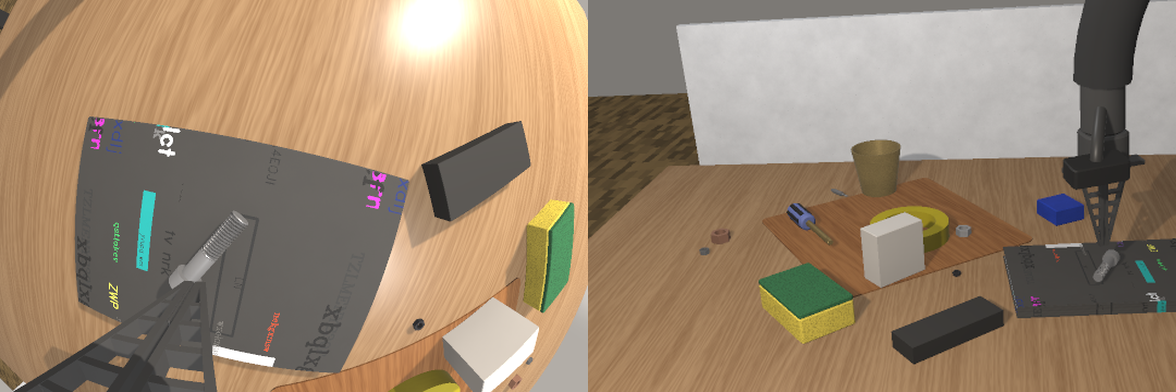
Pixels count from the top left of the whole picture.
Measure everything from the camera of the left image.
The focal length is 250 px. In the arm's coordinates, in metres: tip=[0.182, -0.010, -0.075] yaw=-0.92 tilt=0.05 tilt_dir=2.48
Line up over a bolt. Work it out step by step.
Bolt: pixel (209, 250)
Going straight down, the gripper lands at: (206, 270)
Error right in the picture: about 0.002 m
Error up in the picture: about 0.013 m
Picture right, in the arm's axes = (cos(yaw), sin(yaw)) = (cos(-0.92), sin(-0.92)) = (0.606, -0.796)
Picture up, in the arm's axes = (-sin(yaw), cos(yaw)) = (0.796, 0.606)
Move = error right * picture right + error up * picture up = 0.002 * (0.606, -0.796) + 0.013 * (0.796, 0.606) = (0.012, 0.006) m
Target = tip + move = (0.182, -0.010) + (0.012, 0.006) = (0.194, -0.004) m
Distance to move = sqrt(0.012^2 + 0.006^2) = 0.013 m
Lined up before moving (within 0.02 m)? 0.013 < 0.02, so yes
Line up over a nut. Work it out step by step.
Nut: pixel (418, 325)
Going straight down, the gripper lands at: (206, 270)
Error right in the picture: about 0.169 m
Error up in the picture: about -0.071 m
Picture right, in the arm's axes = (cos(yaw), sin(yaw)) = (cos(-0.92), sin(-0.92)) = (0.606, -0.796)
Picture up, in the arm's axes = (-sin(yaw), cos(yaw)) = (0.796, 0.606)
Move = error right * picture right + error up * picture up = 0.169 * (0.606, -0.796) + (-0.071) * (0.796, 0.606) = (0.046, -0.178) m
Target = tip + move = (0.182, -0.010) + (0.046, -0.178) = (0.228, -0.188) m
Distance to move = sqrt(0.046^2 + (-0.178)^2) = 0.184 m
Lined up before moving (within 0.02 m)? 0.184 >= 0.02, so no
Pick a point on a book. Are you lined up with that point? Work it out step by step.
Book: pixel (273, 267)
Going straight down, the gripper lands at: (206, 270)
Error right in the picture: about 0.039 m
Error up in the picture: about -0.001 m
Picture right, in the arm's axes = (cos(yaw), sin(yaw)) = (cos(-0.92), sin(-0.92)) = (0.606, -0.796)
Picture up, in the arm's axes = (-sin(yaw), cos(yaw)) = (0.796, 0.606)
Move = error right * picture right + error up * picture up = 0.039 * (0.606, -0.796) + (-0.001) * (0.796, 0.606) = (0.023, -0.032) m
Target = tip + move = (0.182, -0.010) + (0.023, -0.032) = (0.205, -0.042) m
Distance to move = sqrt(0.023^2 + (-0.032)^2) = 0.039 m
Lined up (within 0.02 m)? 0.039 >= 0.02, so no
